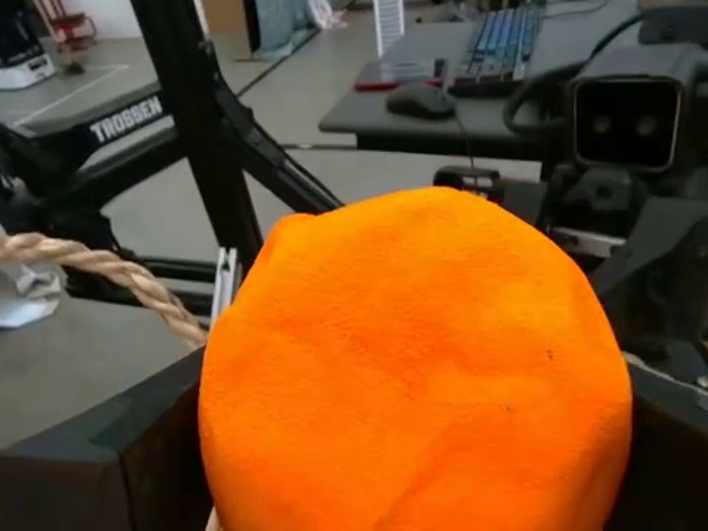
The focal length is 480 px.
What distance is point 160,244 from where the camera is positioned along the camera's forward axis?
2049mm

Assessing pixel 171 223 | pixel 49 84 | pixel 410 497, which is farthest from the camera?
pixel 49 84

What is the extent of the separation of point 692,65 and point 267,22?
406.5 cm

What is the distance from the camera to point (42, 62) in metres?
3.76

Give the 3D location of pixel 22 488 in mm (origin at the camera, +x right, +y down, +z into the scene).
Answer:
(-30, 20, 43)

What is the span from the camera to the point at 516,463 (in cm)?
6.9

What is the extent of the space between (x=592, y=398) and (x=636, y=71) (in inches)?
7.48

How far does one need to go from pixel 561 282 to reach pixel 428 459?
35 mm

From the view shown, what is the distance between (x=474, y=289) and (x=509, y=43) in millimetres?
911

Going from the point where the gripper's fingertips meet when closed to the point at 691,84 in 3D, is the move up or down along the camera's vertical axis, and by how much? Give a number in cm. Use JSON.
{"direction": "up", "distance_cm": 9.5}

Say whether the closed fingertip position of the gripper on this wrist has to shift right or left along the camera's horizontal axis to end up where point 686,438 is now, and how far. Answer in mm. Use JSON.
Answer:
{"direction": "right", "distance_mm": 36}

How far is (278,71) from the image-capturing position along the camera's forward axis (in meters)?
3.60

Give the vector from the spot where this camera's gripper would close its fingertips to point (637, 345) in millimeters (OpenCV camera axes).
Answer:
(116, 16, 101)

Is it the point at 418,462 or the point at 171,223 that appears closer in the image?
the point at 418,462

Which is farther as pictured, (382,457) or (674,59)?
(674,59)

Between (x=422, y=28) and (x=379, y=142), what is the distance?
1.579 feet

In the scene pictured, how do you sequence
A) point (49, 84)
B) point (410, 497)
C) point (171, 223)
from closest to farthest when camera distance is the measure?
point (410, 497) < point (171, 223) < point (49, 84)

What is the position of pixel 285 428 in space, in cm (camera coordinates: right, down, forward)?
(-1.0, 2.4, 7.0)

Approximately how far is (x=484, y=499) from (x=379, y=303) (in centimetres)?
3.2

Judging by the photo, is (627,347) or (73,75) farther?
(73,75)

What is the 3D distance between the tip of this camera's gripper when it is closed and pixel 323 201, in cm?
32.6

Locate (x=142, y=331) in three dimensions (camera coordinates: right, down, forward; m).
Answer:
(-0.735, 0.229, 1.651)

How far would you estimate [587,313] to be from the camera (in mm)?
76

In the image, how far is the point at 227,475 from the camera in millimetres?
71

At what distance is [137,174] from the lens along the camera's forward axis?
1.791 feet

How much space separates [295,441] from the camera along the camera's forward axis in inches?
2.74

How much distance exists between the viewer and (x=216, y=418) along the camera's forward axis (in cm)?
7.2
